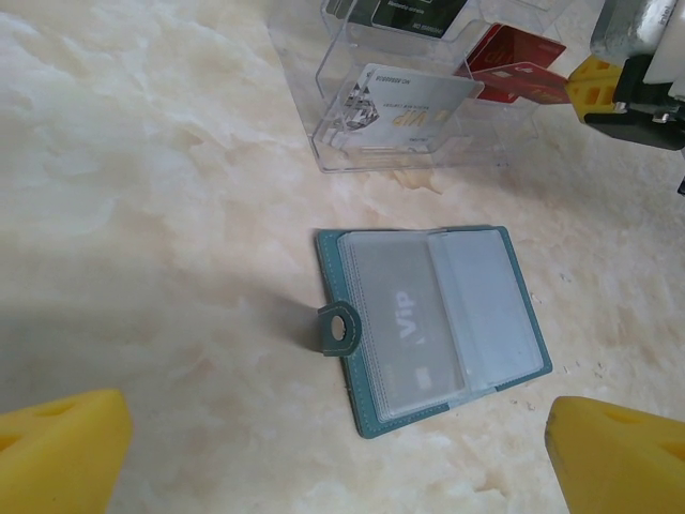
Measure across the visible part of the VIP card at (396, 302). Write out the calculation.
Physical size ~ 9.2 cm
Opposite edges: (379, 231), (422, 403)
Apparent size = sqrt((422 - 379)**2 + (403 - 231)**2) = 177 px
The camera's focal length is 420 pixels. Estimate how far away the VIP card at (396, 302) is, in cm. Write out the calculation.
Depth = focal length * physical size / apparent size = 420 * 9.2 / 177 = 21.8 cm
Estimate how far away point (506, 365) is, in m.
0.250
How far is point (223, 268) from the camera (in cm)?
18.9
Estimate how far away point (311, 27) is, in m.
0.280
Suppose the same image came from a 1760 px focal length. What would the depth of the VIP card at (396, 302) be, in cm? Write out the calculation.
Depth = focal length * physical size / apparent size = 1760 * 9.2 / 177 = 91.5 cm
